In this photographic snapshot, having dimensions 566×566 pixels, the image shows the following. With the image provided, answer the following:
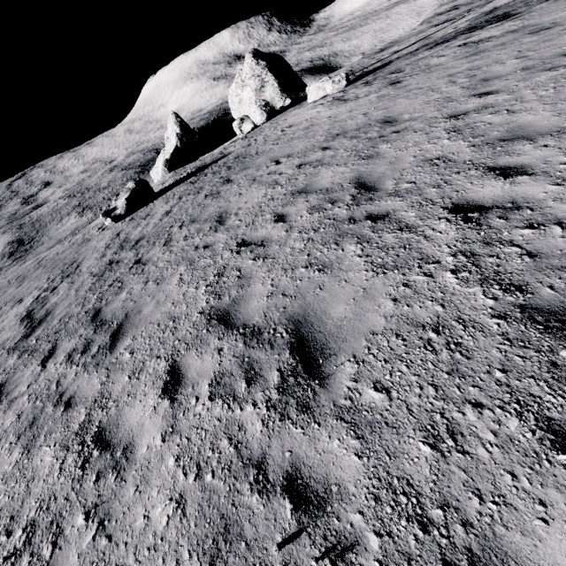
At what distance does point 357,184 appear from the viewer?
6133 millimetres

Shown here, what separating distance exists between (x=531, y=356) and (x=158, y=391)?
414 cm

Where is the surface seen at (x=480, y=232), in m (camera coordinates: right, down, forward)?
(2.54, -0.65, 3.63)

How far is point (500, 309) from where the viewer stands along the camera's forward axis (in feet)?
9.13

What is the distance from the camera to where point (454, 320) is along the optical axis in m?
2.89

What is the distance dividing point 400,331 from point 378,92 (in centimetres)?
1300

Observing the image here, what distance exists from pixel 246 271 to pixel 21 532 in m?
4.25

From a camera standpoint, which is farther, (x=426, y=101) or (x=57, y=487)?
(x=426, y=101)

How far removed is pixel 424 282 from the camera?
3.41m

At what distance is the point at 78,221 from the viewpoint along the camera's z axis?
248ft

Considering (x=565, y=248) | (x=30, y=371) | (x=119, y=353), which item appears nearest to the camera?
(x=565, y=248)

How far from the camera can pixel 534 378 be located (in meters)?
2.25

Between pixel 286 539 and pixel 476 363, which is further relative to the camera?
pixel 476 363

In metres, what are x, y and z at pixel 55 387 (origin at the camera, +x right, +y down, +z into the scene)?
(-4.02, 1.85, 5.00)

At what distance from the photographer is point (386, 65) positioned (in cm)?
1981

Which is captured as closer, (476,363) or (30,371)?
(476,363)

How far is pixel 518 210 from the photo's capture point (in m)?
3.63

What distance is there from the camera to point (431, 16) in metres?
62.0

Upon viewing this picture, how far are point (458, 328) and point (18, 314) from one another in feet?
41.3

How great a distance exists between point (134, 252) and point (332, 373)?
8.51 metres

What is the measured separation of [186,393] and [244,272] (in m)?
2.37

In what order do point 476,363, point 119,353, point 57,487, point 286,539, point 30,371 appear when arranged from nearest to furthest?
point 286,539, point 476,363, point 57,487, point 119,353, point 30,371

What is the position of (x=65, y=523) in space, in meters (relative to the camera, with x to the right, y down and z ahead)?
(-2.27, 2.51, 2.95)
